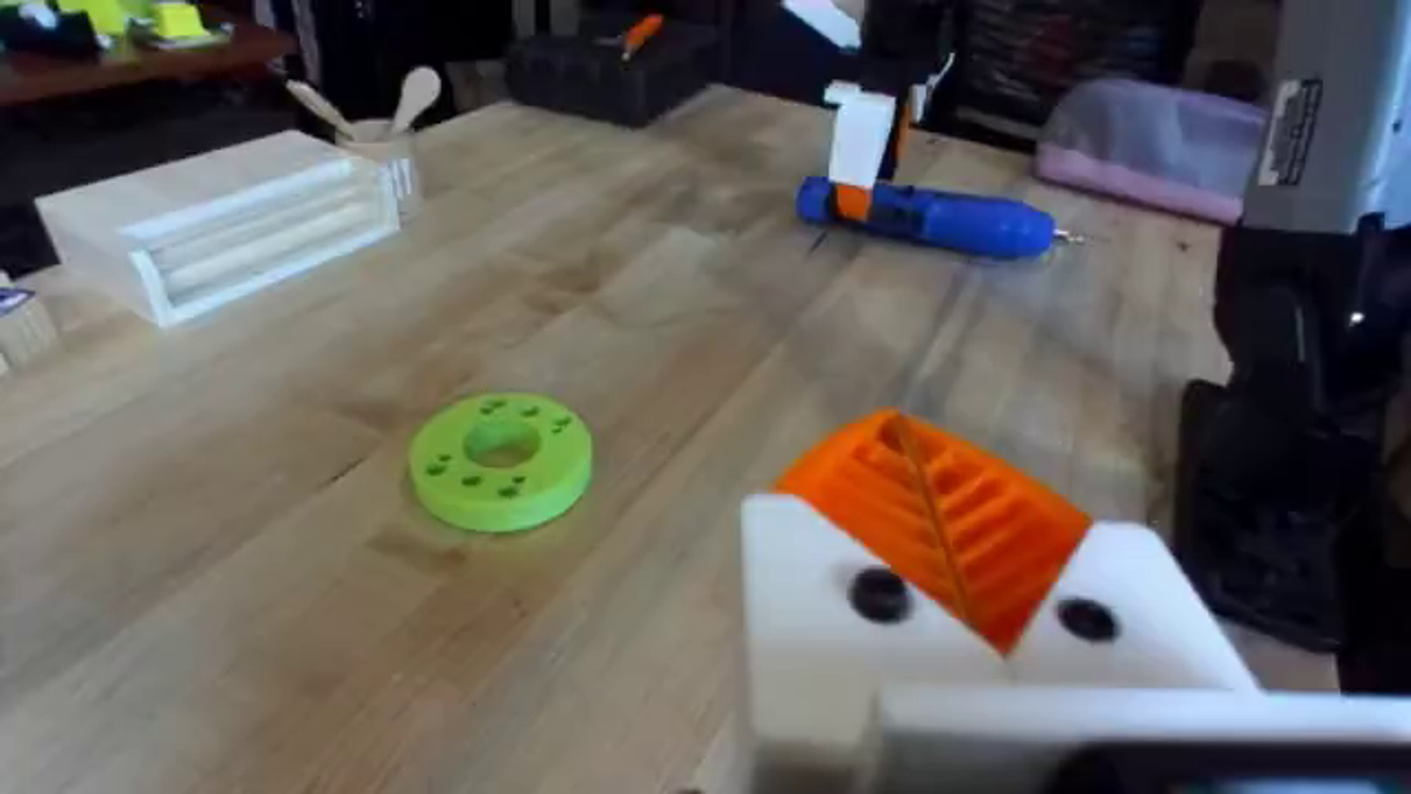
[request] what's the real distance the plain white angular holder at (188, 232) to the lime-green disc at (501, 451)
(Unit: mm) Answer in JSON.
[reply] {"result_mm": 276}
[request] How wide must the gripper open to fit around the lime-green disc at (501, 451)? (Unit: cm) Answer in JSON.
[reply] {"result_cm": 8.8}
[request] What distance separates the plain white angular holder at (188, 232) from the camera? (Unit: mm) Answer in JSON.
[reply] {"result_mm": 515}
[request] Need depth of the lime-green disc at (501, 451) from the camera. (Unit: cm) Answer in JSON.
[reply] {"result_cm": 42.4}
